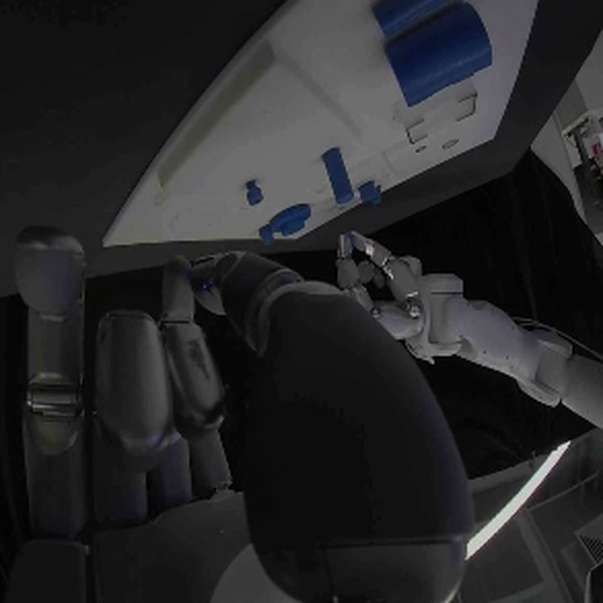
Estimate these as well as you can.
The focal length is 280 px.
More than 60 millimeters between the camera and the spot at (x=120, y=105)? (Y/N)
Y

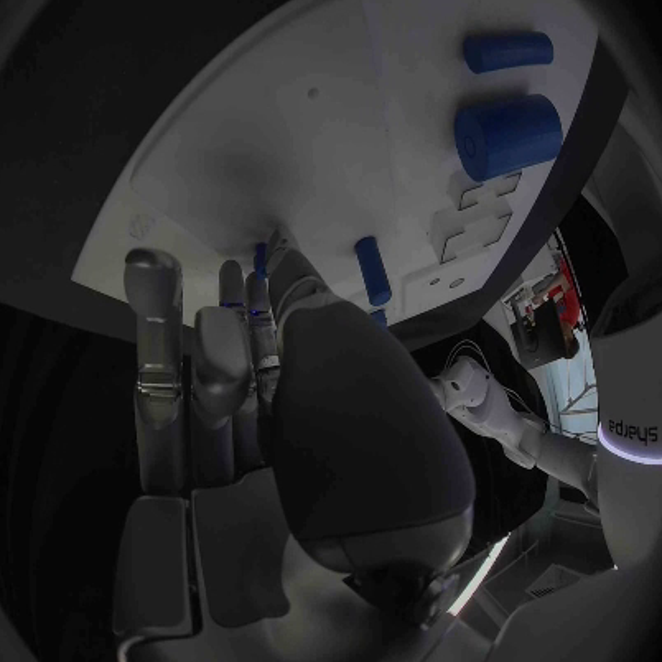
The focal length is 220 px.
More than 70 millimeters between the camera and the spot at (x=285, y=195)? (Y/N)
Y

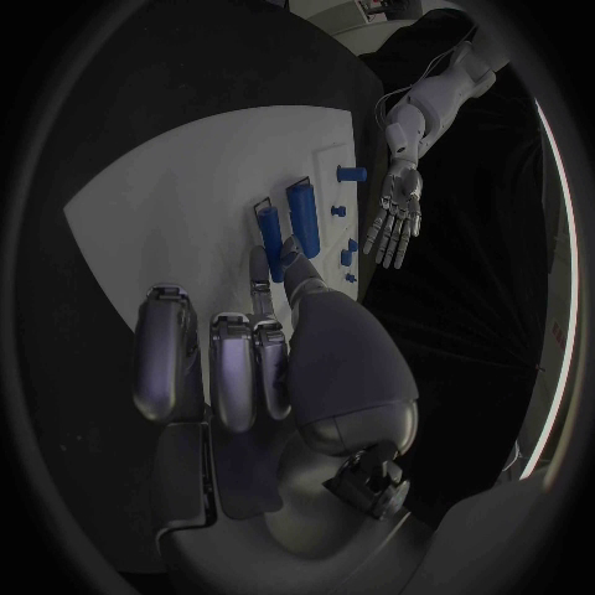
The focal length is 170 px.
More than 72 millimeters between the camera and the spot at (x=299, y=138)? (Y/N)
Y

